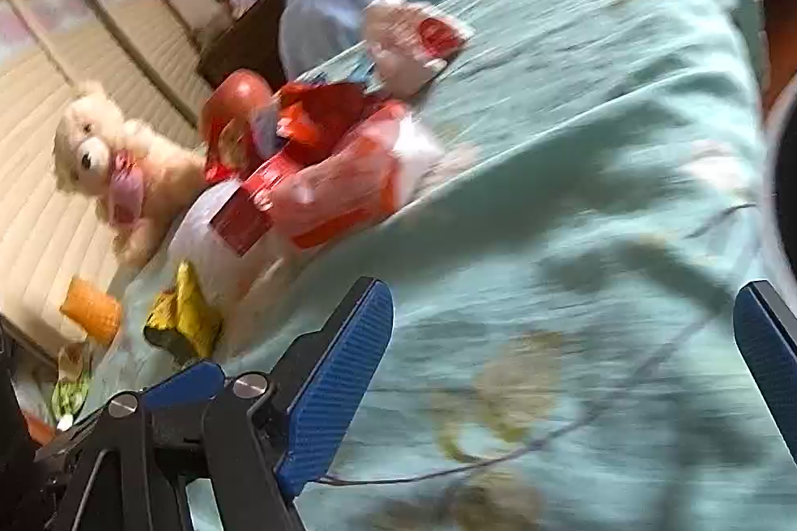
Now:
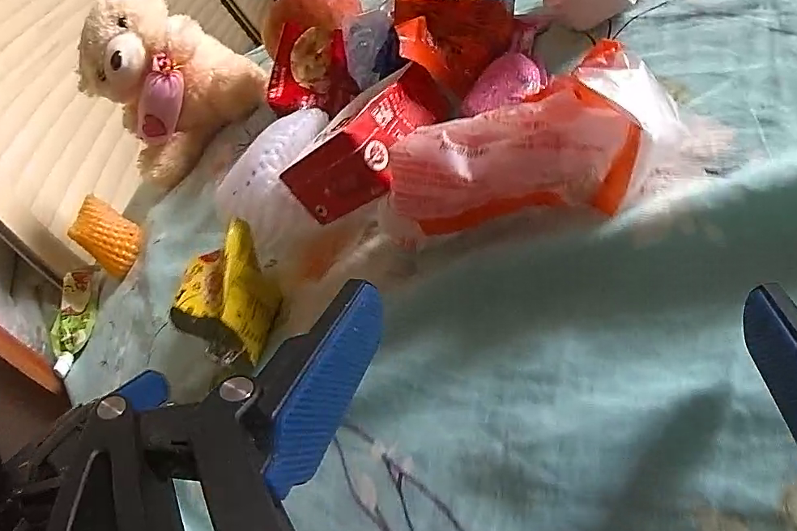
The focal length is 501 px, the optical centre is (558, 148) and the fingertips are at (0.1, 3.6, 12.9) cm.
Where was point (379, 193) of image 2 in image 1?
[269, 226]
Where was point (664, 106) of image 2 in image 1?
[422, 139]
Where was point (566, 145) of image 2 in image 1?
[358, 173]
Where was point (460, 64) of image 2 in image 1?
[330, 134]
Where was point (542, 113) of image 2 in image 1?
[345, 157]
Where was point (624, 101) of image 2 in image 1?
[386, 141]
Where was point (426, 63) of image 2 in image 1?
[302, 136]
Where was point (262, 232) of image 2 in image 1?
[203, 269]
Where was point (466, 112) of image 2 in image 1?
[316, 164]
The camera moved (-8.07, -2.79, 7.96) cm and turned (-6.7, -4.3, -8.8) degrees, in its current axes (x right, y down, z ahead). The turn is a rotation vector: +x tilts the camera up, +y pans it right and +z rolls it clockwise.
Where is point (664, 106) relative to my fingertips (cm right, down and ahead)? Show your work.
In image 1: (422, 139)
Lens distortion: small
Without the rotation = (422, 139) rotated by (6.7, 4.3, 8.8) degrees = (468, 63)
Disparity in x = 468 - 664 = -196 px
Pixels from centre = 468 - 558 = -90 px
Depth = (focal length * move right - pixels from centre * move ahead) / disparity = (501 * (-8.07) - (-90) * 7.96) / (-196) = (-4043.07 - (-716.4)) / (-196) = -3326.67 / (-196) = 17.0 cm
Right of the camera = (x - centre x) * depth / focal length = (664 - 558) * 17.0 / 501 = 3.6 cm
Down from the camera = (y - centre y) * depth / focal length = (106 - 148) * 17.0 / 501 = -1.4 cm
Offset = (right, down, depth) - fingertips = (3.6, -1.4, 17.0) - (0.1, 3.6, 12.9) = (3.5, -5.0, 4.1) cm
Would closing now pinch that exact spot? no
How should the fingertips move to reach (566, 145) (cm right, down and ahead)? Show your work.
In image 1: (358, 173)
Lens distortion: too large to triangulate
Depth: about 15.5 cm
Right of the camera = (x - centre x) * depth / focal length = (566 - 558) * 15.5 / 501 = 0.2 cm
Down from the camera = (y - centre y) * depth / focal length = (145 - 148) * 15.5 / 501 = -0.1 cm
Offset = (right, down, depth) - fingertips = (0.2, -0.1, 15.5) - (0.1, 3.6, 12.9) = (0.1, -3.7, 2.6) cm
Would closing now pinch that exact spot? no
